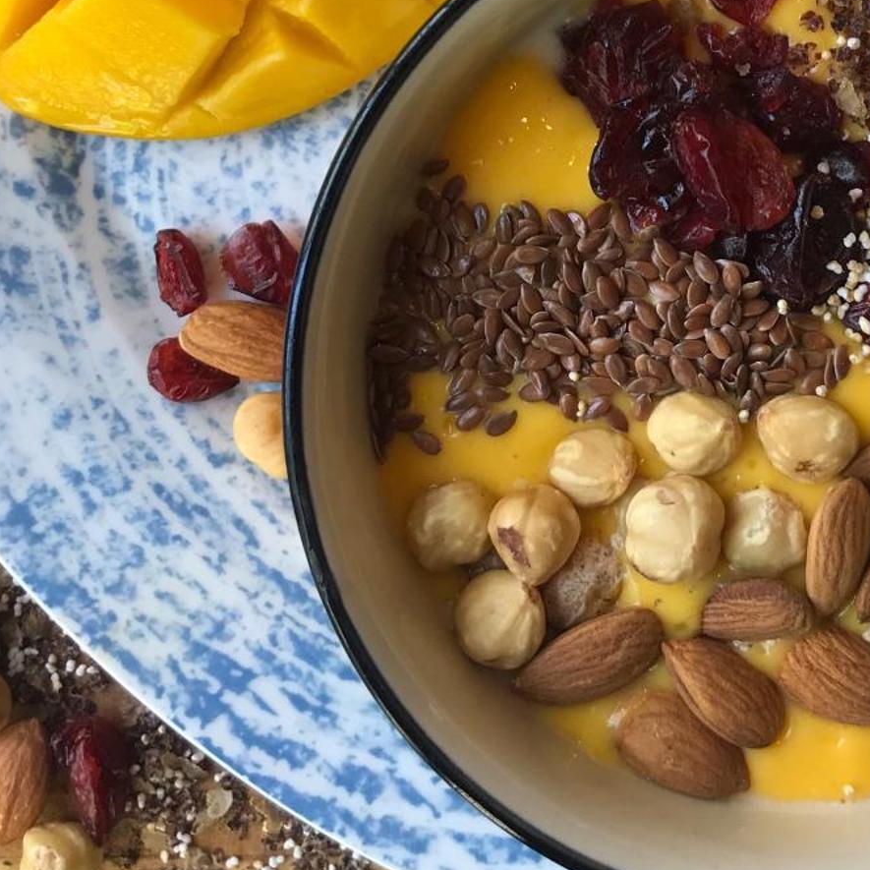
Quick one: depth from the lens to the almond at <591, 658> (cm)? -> 26.3
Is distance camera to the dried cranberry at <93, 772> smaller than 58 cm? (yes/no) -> Yes.
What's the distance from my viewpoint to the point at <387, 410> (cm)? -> 26.9
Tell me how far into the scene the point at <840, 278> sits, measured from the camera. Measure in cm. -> 26.7
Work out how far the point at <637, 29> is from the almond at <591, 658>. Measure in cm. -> 8.7
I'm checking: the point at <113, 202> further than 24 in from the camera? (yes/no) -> No.
